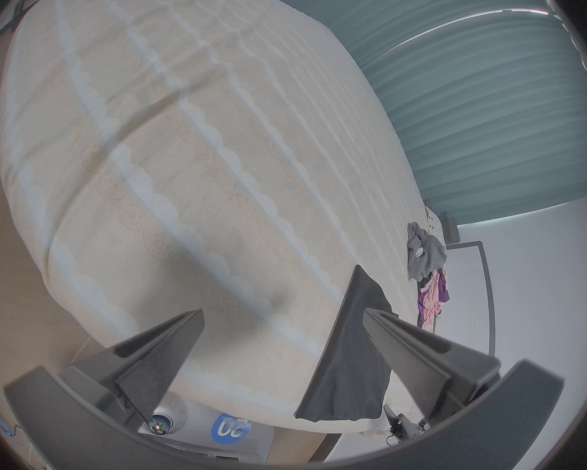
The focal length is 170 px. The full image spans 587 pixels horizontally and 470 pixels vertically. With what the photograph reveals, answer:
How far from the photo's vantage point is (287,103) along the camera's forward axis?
21.6cm

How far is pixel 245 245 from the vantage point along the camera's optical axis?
5.80 inches

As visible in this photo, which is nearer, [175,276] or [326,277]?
[175,276]

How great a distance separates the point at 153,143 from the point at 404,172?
39.94 inches

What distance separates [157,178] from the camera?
10.2 cm

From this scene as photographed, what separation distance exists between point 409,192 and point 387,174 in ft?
1.313

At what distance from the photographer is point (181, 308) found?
10.4 centimetres

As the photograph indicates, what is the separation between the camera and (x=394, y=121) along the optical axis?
1.154m

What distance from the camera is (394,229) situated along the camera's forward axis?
0.449 metres

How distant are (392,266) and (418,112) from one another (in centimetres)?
139.9

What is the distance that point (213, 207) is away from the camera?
131 millimetres

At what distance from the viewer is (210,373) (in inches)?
4.23

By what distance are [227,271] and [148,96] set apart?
16.7cm

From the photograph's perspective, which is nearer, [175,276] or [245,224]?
[175,276]

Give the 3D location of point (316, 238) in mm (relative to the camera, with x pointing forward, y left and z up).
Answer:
(213, -28, -5)

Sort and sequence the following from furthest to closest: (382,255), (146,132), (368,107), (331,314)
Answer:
(368,107)
(382,255)
(331,314)
(146,132)

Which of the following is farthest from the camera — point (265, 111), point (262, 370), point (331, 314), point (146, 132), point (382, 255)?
point (382, 255)

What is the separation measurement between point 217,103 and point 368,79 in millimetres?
1544

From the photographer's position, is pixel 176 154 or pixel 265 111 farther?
pixel 265 111

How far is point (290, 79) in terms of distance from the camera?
9.18 inches

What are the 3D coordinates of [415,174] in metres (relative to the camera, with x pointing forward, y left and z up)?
(1.366, -1.120, 0.540)

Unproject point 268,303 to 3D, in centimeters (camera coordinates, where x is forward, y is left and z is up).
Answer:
(15.4, 2.3, -6.4)
